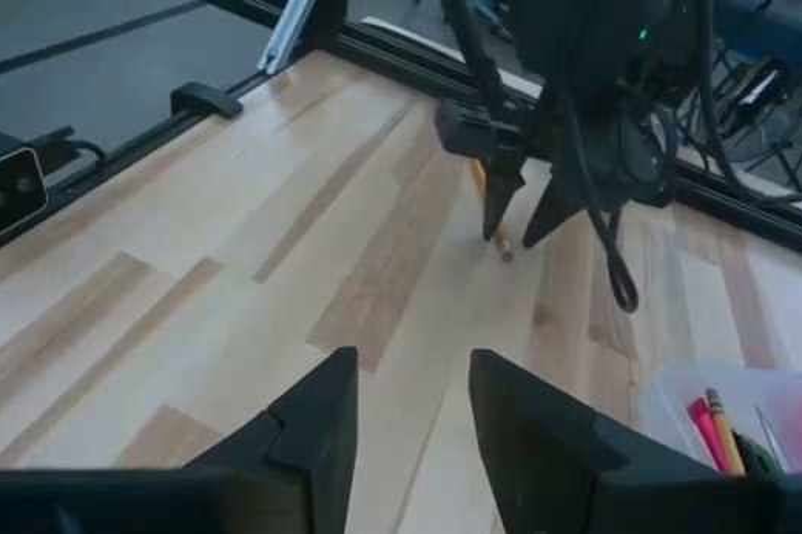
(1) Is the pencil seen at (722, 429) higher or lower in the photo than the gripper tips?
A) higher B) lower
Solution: B
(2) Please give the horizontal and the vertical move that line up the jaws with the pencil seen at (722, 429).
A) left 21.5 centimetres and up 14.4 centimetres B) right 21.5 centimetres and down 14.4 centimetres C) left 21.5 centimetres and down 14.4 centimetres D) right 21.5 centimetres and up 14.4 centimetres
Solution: B
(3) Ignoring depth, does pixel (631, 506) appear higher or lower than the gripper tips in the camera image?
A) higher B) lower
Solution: B
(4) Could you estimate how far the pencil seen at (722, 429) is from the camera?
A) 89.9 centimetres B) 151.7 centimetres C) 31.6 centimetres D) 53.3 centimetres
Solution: C
